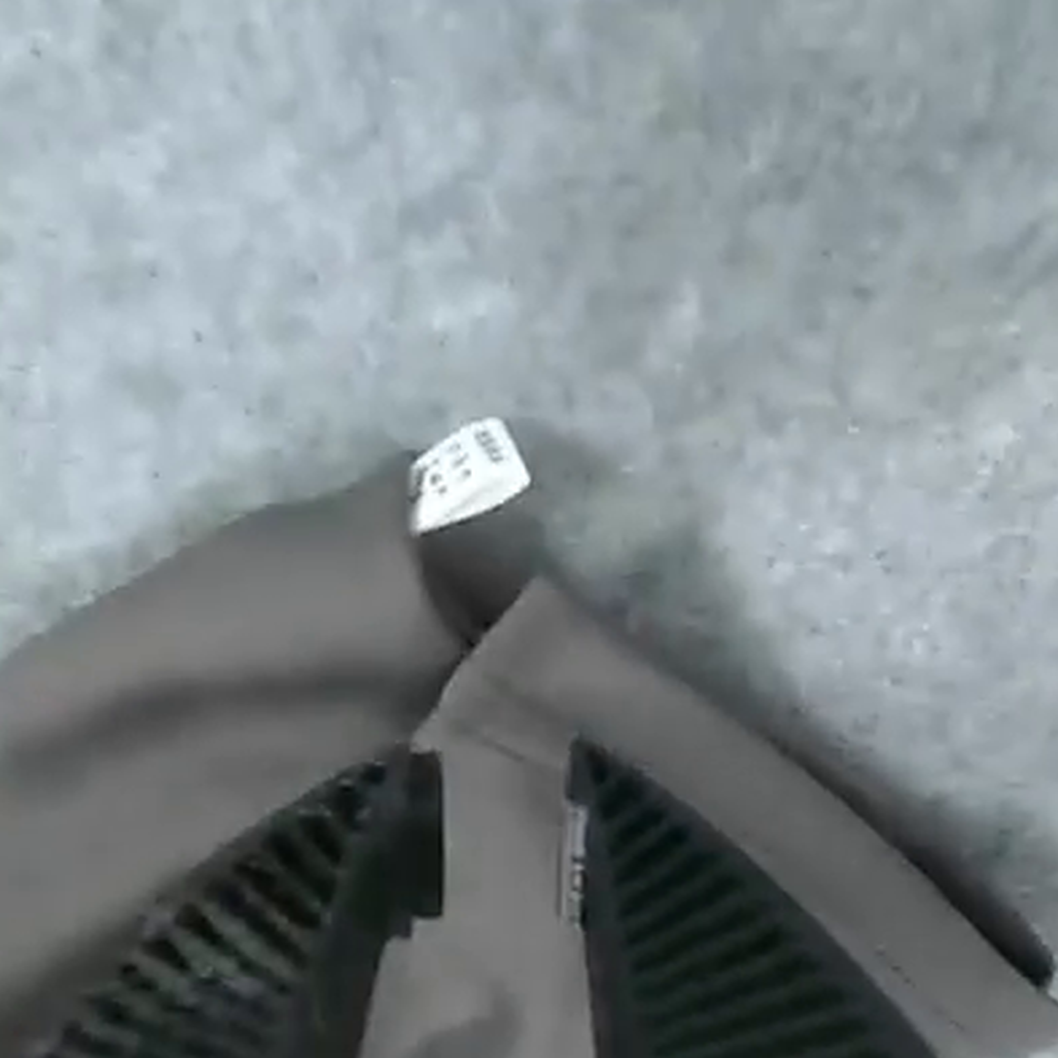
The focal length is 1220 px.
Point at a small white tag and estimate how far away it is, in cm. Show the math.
Pixel: (475, 469)
Opposite edges: (412, 500), (516, 449)
Size in pixels = sqrt((516 - 412)^2 + (500 - 449)^2) = 116 px
Real size ≈ 1.5 cm
Distance from the camera = focal length * real size / size in pixels = 1220 * 1.5 / 116 = 15.8 cm
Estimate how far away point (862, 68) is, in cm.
13.0
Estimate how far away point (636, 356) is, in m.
0.145
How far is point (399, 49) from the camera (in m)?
0.132
